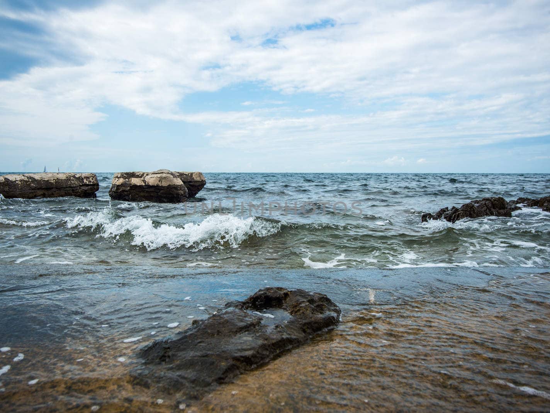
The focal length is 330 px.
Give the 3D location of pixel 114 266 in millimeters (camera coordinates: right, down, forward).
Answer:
(-2358, 884, 4794)

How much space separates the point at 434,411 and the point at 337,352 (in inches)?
26.8

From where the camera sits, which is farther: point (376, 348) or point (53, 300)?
point (53, 300)

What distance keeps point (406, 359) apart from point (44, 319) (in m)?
2.80

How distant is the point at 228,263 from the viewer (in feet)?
17.9

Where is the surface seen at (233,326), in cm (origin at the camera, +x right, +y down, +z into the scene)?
(-29, 84, 228)

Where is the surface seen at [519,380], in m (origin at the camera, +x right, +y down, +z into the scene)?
(1.38, 0.98, 1.86)

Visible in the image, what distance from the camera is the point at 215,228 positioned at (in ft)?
23.8

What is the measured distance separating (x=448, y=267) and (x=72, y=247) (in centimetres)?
655

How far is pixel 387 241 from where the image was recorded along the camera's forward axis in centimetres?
705

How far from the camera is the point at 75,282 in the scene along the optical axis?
12.4 ft

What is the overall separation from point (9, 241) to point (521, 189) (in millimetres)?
26550

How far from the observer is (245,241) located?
7.06 m

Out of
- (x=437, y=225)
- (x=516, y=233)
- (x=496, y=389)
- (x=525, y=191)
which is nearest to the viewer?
(x=496, y=389)

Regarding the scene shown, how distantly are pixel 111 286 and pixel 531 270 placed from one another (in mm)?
5452

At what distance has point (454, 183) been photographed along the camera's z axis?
97.9ft

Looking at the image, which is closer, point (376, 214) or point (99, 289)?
point (99, 289)

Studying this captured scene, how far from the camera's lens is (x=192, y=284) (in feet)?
12.5

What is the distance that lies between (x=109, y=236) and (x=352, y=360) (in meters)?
6.50

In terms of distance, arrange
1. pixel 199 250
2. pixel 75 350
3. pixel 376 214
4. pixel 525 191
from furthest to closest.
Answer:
1. pixel 525 191
2. pixel 376 214
3. pixel 199 250
4. pixel 75 350

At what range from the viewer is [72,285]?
12.0ft

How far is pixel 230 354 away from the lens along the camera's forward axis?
198cm

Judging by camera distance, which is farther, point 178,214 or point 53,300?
point 178,214
